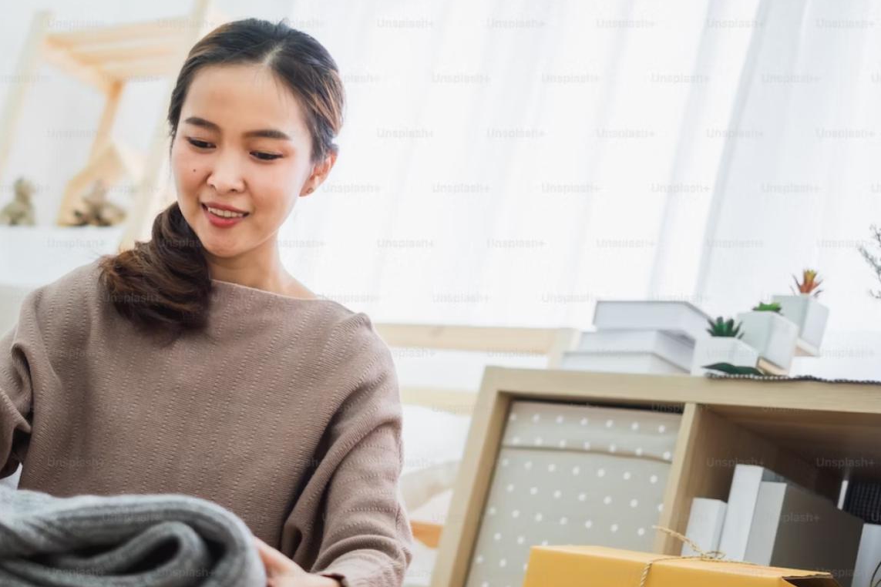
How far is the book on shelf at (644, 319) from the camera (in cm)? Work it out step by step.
Edges: (594, 311), (708, 321)
Real size ≈ 15.3 cm
Apparent size = sqrt((708 - 594)^2 + (321 - 311)^2) = 114 px
Focal length ≈ 1120 px
Depth = focal length * real size / apparent size = 1120 * 15.3 / 114 = 150.3 cm
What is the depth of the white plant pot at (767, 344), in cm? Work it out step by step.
Edges: (736, 316), (795, 351)
Real size ≈ 8.4 cm
Apparent size = sqrt((795 - 736)^2 + (351 - 316)^2) = 69 px
Depth = focal length * real size / apparent size = 1120 * 8.4 / 69 = 136.3 cm
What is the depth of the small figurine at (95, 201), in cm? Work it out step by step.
Edges: (71, 213), (126, 213)
Real size ≈ 12.9 cm
Apparent size = 126 - 71 = 55 px
Depth = focal length * real size / apparent size = 1120 * 12.9 / 55 = 262.7 cm
